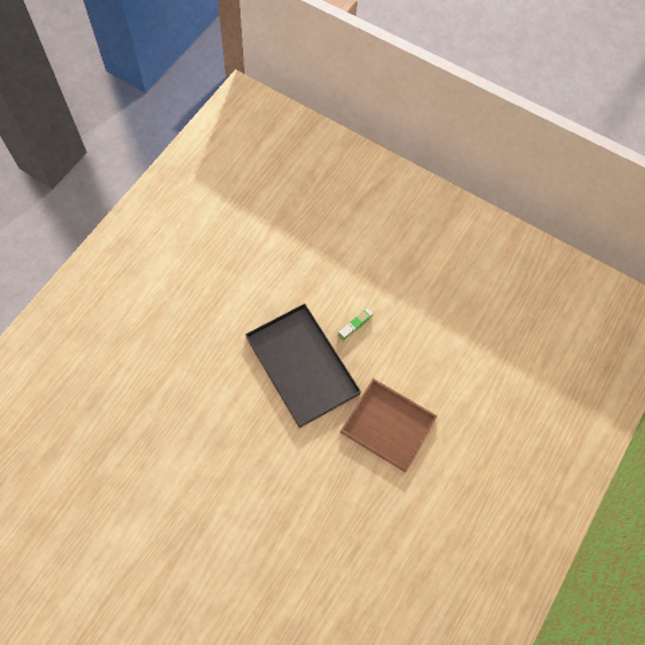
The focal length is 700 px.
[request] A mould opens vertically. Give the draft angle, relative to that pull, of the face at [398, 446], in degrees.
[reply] 90
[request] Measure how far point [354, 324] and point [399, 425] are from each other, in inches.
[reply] 7.3
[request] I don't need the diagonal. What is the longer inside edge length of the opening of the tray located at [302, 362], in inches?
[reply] 7.1
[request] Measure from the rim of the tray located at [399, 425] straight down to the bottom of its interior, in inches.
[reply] 0.5
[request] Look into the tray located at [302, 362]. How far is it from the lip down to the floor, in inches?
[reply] 0.6
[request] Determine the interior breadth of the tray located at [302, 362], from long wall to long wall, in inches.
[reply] 4.5
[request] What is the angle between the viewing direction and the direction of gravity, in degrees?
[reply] 23
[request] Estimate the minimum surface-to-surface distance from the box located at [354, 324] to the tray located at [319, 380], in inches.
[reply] 0.9
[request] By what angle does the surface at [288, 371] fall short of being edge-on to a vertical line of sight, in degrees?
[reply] 90
